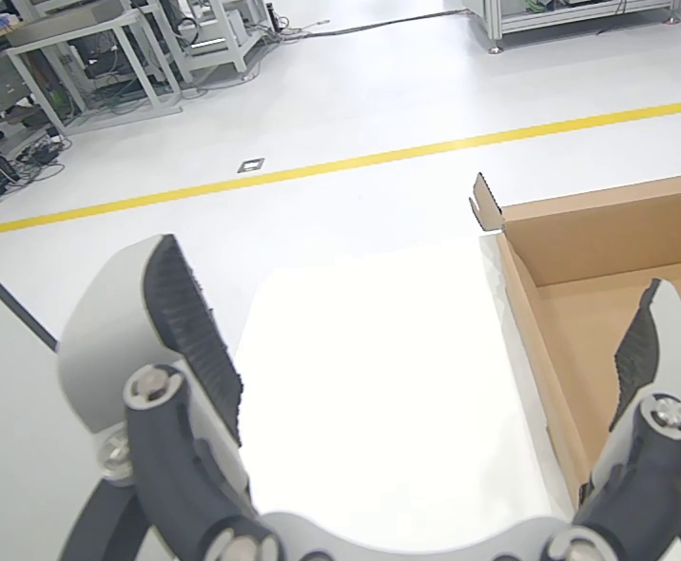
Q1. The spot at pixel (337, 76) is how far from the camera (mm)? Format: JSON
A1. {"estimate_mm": 2994}

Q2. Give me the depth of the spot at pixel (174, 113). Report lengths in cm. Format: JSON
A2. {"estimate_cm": 322.0}

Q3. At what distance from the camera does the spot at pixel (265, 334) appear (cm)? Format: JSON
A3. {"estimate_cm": 44.4}

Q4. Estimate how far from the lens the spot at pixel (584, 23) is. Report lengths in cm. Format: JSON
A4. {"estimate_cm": 265.4}

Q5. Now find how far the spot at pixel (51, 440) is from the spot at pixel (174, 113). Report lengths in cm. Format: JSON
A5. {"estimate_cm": 308.1}

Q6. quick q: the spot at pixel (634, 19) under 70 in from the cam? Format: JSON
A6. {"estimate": false}

